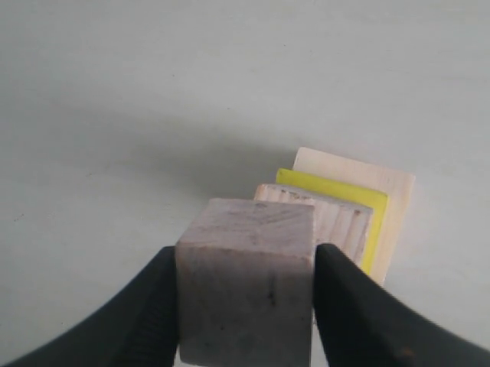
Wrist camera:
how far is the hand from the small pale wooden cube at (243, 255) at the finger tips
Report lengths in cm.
2.4

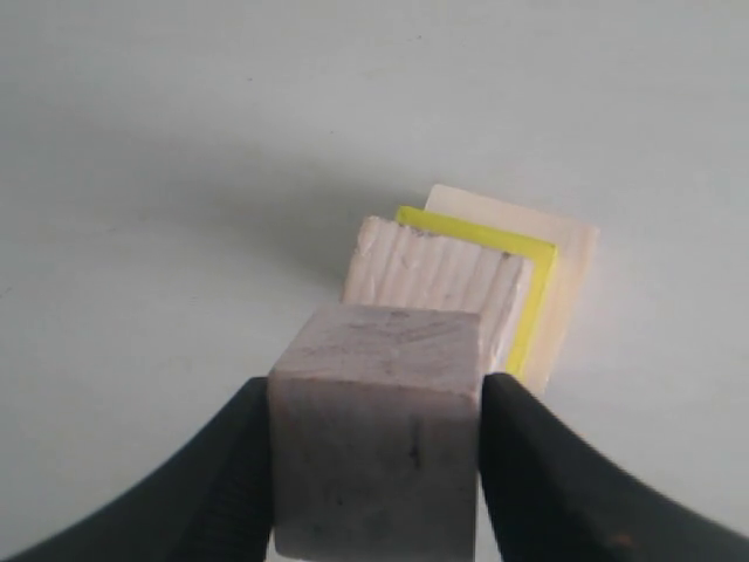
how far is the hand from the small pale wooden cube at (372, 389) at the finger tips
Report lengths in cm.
2.5

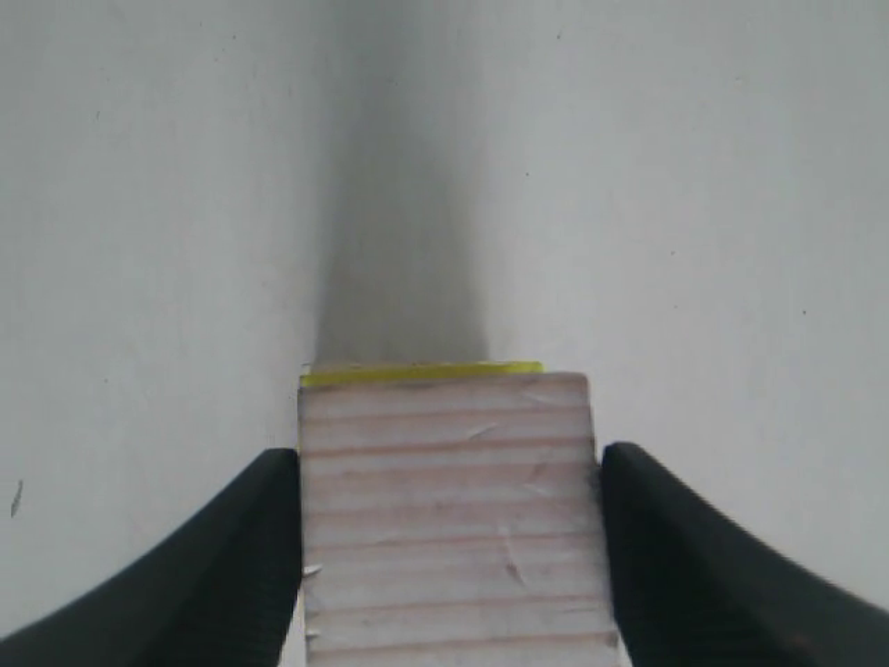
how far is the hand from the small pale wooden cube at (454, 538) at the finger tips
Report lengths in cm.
1.2

